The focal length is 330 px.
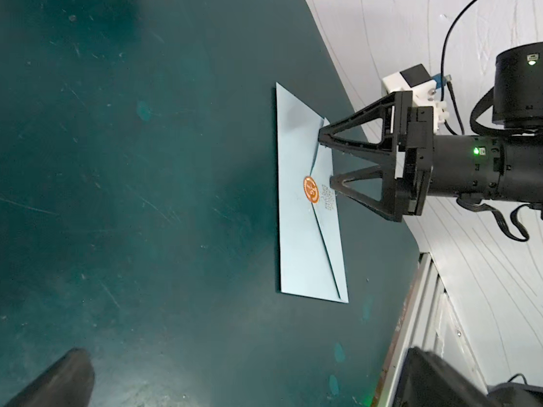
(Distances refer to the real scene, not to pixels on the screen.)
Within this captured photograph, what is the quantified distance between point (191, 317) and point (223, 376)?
4.5 cm

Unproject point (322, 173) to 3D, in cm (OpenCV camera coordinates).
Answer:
(6.0, -3.6, 39.8)

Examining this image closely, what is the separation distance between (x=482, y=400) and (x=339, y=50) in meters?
0.551

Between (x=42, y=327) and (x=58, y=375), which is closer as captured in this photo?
(x=58, y=375)

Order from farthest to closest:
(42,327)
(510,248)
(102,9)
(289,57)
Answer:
1. (510,248)
2. (289,57)
3. (102,9)
4. (42,327)

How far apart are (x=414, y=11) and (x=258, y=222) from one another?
0.398 meters

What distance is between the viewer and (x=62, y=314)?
0.164 meters

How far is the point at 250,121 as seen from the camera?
32.1cm

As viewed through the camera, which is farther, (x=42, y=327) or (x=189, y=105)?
(x=189, y=105)

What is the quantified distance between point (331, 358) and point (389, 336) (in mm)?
135

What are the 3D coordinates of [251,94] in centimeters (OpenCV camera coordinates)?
(-2.2, -10.7, 33.4)

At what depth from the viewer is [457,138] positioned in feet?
1.002

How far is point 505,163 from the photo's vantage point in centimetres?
28.7

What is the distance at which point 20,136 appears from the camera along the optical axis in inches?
6.58

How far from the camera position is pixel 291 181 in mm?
347

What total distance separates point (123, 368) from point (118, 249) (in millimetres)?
62

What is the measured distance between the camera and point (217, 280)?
0.244 m

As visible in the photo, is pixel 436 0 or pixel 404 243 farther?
pixel 404 243

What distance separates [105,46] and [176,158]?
0.088 m

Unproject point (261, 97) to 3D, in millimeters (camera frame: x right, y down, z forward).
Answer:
(-12, -108, 346)

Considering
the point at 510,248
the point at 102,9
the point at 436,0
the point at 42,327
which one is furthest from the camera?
the point at 510,248

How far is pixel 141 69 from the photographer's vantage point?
0.780 ft

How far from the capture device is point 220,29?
12.64 inches
